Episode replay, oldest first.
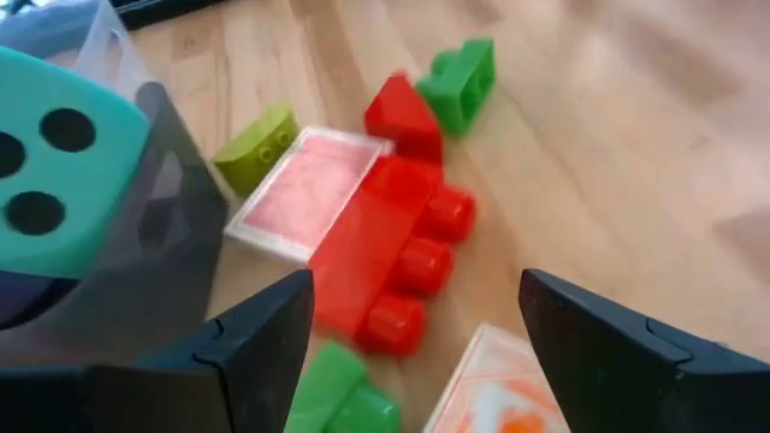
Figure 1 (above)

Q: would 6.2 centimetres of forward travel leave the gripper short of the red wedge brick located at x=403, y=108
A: Yes
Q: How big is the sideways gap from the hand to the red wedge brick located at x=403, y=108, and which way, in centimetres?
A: 0.1 centimetres left
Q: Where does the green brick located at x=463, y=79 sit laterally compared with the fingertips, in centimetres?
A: 3.7 centimetres right
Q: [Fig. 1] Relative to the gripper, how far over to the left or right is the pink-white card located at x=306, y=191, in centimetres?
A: 5.8 centimetres left
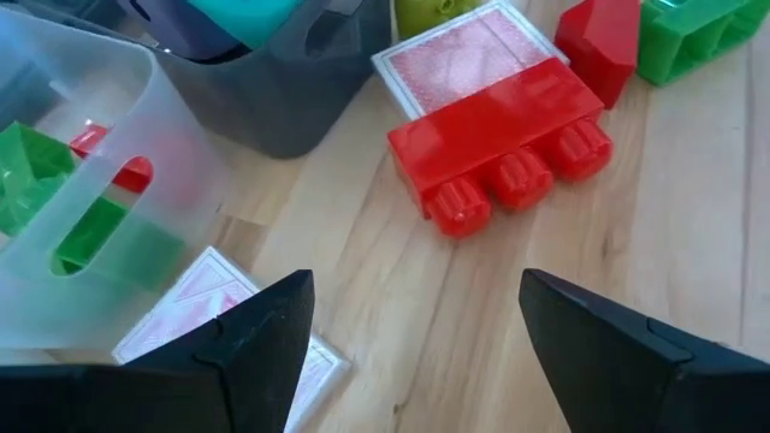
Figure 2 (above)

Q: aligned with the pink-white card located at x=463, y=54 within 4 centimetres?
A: No
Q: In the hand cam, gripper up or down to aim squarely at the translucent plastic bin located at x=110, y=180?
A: Up
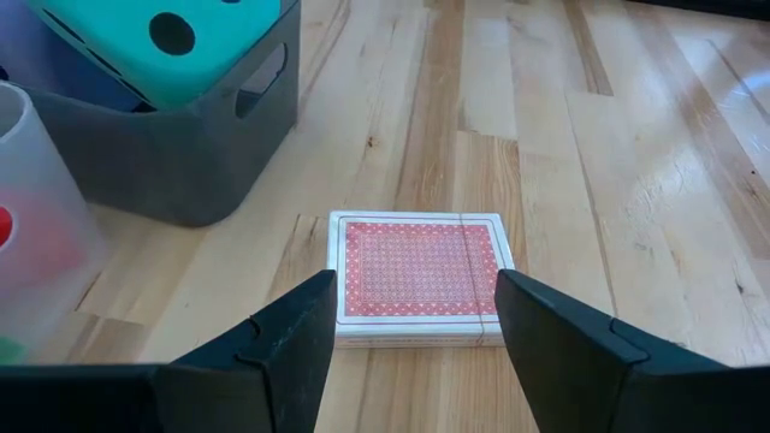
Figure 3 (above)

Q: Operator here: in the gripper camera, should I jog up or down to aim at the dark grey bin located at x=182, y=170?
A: Up
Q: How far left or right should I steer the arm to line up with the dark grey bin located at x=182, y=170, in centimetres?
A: 10.2 centimetres left
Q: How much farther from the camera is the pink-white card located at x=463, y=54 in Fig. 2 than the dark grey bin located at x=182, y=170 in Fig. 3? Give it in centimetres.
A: 4.9 centimetres
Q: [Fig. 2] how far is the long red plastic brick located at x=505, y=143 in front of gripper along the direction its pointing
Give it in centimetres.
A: 8.3 centimetres
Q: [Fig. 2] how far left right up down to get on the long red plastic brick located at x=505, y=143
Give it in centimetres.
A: 4.4 centimetres right / 2.8 centimetres up
